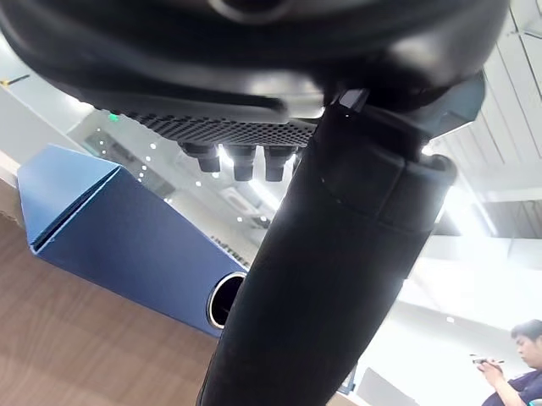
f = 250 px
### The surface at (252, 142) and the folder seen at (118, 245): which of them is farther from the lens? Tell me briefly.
Probably the folder seen at (118, 245).

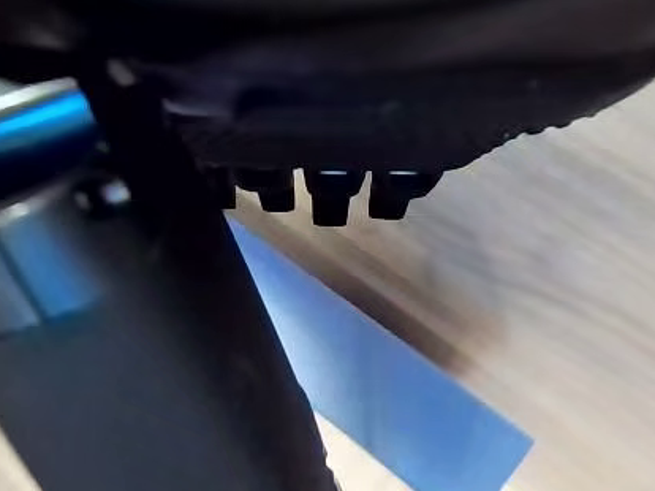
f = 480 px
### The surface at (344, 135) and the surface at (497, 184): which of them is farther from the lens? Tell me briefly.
Probably the surface at (497, 184).

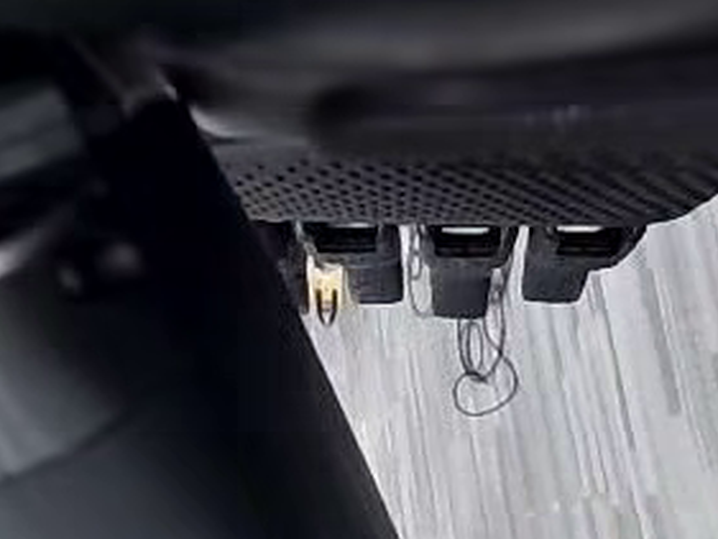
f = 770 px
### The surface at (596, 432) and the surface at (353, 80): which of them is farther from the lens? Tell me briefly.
Probably the surface at (596, 432).

